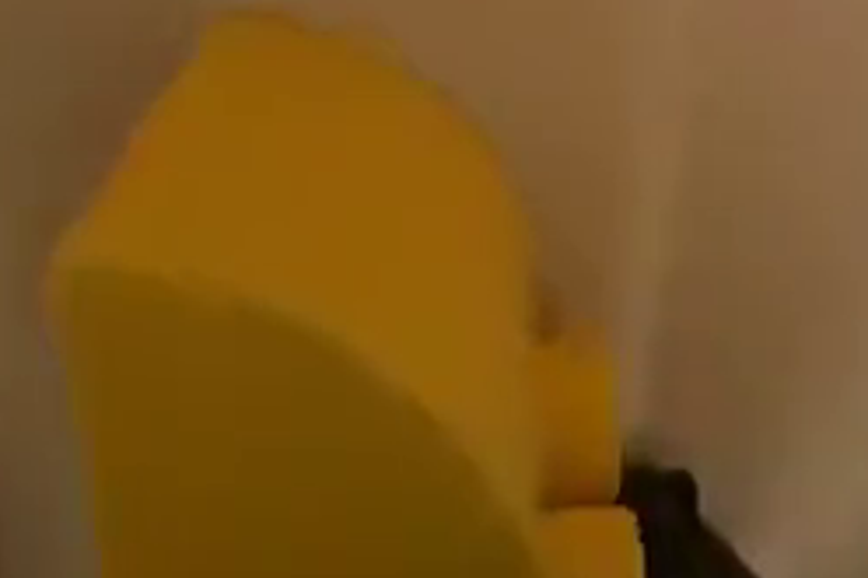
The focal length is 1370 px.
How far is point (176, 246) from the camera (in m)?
0.06
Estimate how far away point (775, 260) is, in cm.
8.7
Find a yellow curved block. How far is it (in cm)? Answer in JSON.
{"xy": [288, 289], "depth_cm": 6.1}
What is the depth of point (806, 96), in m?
0.08
